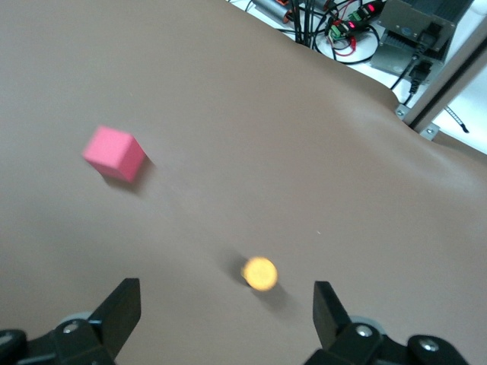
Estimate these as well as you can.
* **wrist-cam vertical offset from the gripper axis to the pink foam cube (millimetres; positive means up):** +88
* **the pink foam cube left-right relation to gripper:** left
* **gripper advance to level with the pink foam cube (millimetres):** 293
